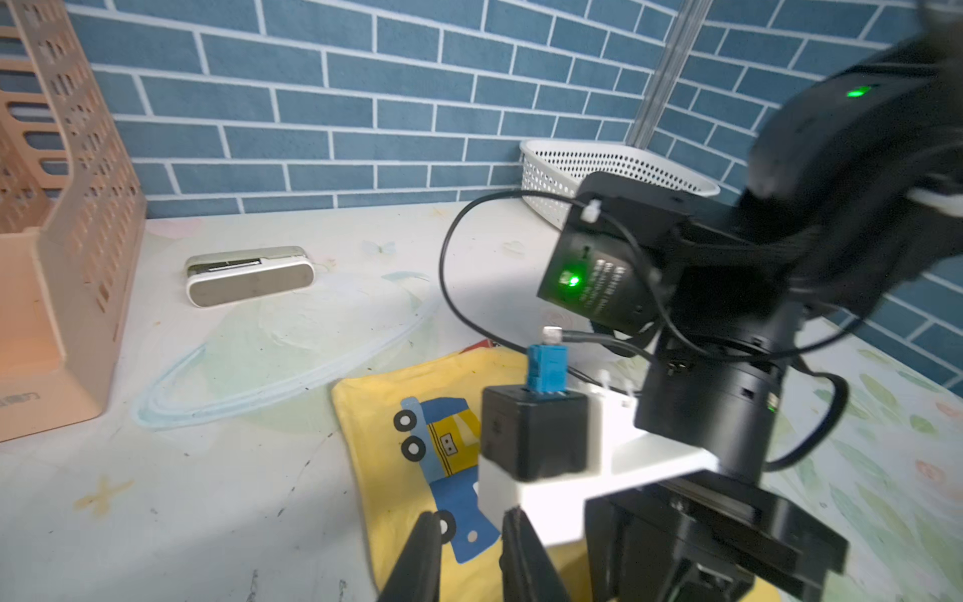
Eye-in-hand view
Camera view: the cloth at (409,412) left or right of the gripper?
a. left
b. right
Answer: a
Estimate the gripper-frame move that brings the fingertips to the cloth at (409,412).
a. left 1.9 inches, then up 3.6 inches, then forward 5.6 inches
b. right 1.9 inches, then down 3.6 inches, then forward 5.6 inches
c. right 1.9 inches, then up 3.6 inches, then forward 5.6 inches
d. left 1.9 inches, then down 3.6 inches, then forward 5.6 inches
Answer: d
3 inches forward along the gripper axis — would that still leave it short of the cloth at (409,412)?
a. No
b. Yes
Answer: b
